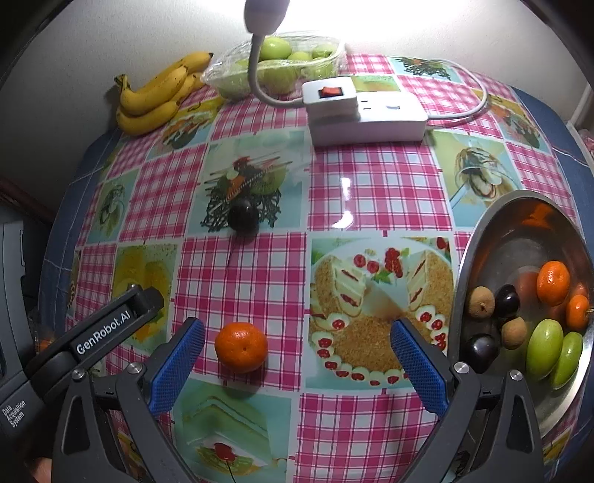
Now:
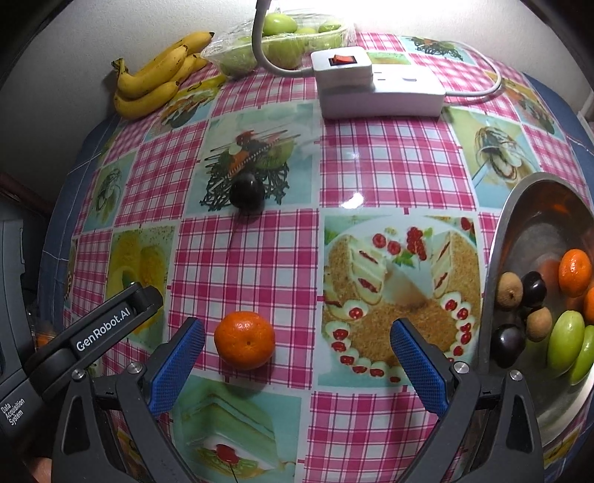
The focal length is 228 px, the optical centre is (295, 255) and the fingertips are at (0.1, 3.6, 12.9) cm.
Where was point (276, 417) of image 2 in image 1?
[269, 417]
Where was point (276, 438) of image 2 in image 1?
[269, 436]
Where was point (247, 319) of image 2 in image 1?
[244, 329]
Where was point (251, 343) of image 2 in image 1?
[247, 349]
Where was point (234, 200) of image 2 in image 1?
[231, 223]
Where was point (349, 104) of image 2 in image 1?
[336, 134]
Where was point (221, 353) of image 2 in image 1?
[221, 358]
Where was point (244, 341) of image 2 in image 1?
[241, 347]
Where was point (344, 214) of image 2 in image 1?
[329, 236]
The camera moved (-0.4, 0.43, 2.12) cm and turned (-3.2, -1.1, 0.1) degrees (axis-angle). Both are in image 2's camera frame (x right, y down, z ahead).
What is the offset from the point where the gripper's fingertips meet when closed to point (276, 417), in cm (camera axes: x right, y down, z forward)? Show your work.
In image 1: (269, 417)
Lens distortion: too large to triangulate
Depth ≈ 12.7 cm
Right of the camera ≈ -1.3 cm
Down from the camera ≈ 11.1 cm
Offset = (right, down, depth) - fingertips = (-1.3, 11.1, 12.7) - (0.1, 3.6, 12.9) = (-1.4, 7.5, -0.2) cm
Is that point where the fingertips would close? no
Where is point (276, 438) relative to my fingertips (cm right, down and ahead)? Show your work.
In image 1: (269, 436)
Lens distortion: too large to triangulate
Depth ≈ 12.2 cm
Right of the camera ≈ -1.4 cm
Down from the camera ≈ 12.9 cm
Offset = (right, down, depth) - fingertips = (-1.4, 12.9, 12.2) - (0.1, 3.6, 12.9) = (-1.5, 9.3, -0.7) cm
Is that point where the fingertips would close? no
